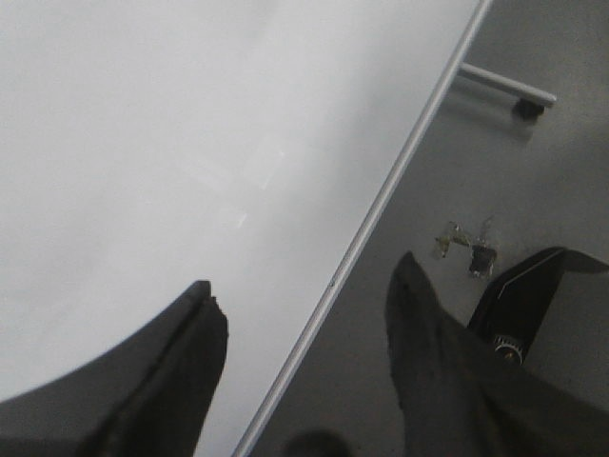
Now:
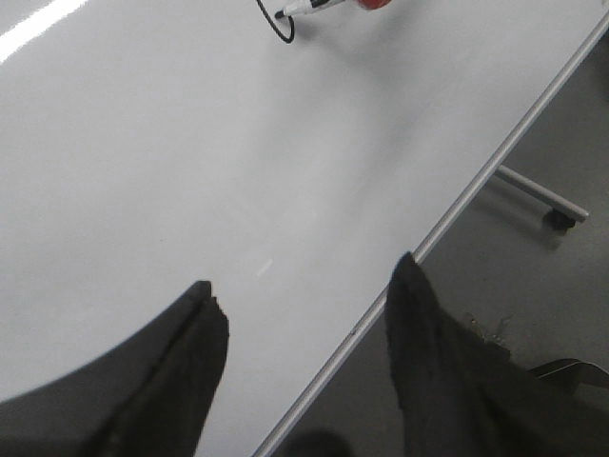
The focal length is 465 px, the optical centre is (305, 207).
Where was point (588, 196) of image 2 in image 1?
[554, 79]
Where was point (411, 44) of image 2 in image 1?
out of view
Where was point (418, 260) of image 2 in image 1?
[385, 196]
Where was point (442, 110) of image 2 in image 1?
[383, 26]
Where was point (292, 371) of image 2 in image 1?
[274, 339]
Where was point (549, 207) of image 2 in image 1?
[516, 97]
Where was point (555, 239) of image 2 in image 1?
[526, 129]
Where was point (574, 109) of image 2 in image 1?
out of view
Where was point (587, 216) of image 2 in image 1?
[555, 100]
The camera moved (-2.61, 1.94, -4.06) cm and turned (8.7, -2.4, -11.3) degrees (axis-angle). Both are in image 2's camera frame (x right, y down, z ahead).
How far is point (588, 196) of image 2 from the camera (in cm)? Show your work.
Same point in image 1: (554, 79)
Lens distortion: small
Corrected for the turn = (554, 79) rotated by (-8.7, 2.4, 11.3) degrees = (587, 203)
Parallax in y = 203 - 196 = 7 px, too small to triangulate
Depth ≈ 118.2 cm
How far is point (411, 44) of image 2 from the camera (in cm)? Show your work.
Same point in image 1: out of view, so can't triangulate
Depth ≈ 41.6 cm
